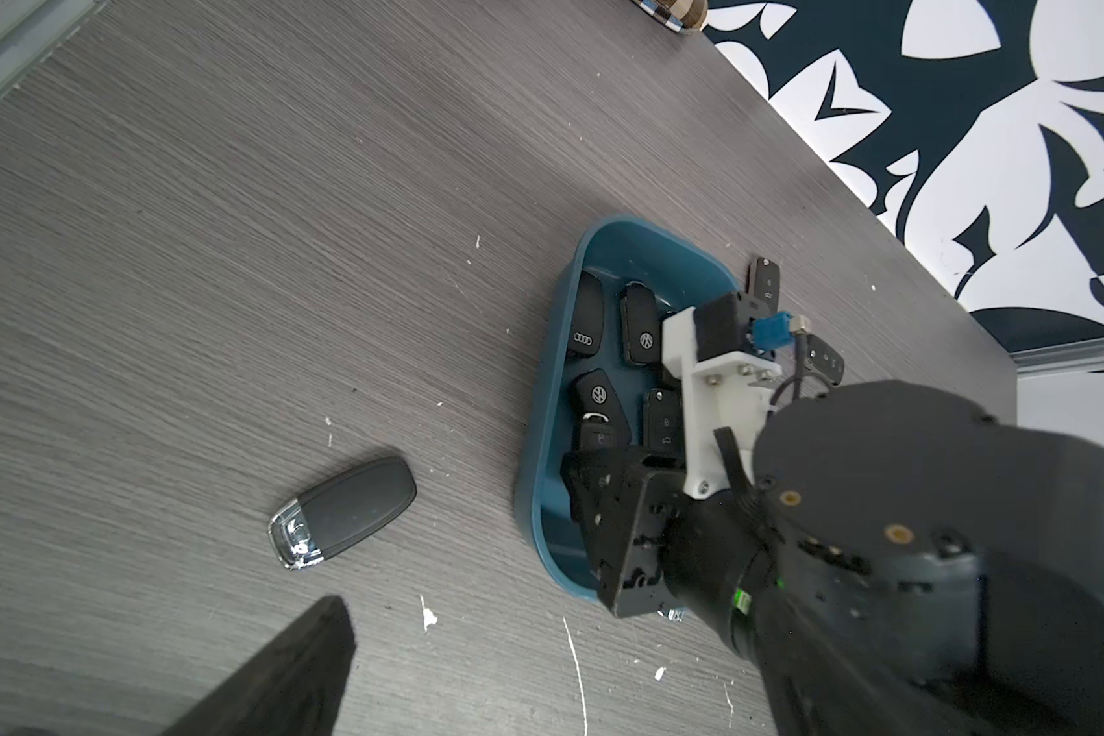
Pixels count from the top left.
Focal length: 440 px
> Give me the width of the loose key, please. I need it in millimetres.
I'd say 39 millimeters.
> Could you tell me how far apart the loose key at pixel (346, 513) and the box at pixel (539, 418) really are? I need it in millimetres.
Looks like 125 millimeters.
> Tell me the distance from the viewpoint to the loose key. I need it in millimetres.
253 millimeters.
